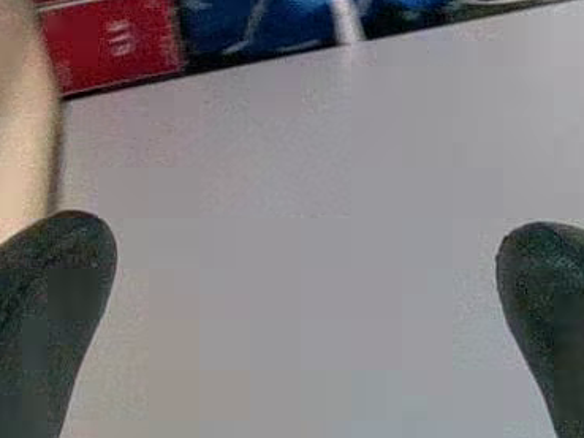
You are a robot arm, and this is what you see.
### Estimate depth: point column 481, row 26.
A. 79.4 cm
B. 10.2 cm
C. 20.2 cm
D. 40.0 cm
A.

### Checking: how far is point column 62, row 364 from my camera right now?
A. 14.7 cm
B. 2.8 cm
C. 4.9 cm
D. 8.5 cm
D.

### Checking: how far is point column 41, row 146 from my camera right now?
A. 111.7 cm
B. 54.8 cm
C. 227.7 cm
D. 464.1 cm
B.

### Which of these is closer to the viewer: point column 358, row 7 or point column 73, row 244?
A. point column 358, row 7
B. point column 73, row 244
B.

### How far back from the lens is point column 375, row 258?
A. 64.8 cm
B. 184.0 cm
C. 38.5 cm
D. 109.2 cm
C.

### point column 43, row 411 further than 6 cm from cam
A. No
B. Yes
B.

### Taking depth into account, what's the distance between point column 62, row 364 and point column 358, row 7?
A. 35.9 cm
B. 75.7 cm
B.

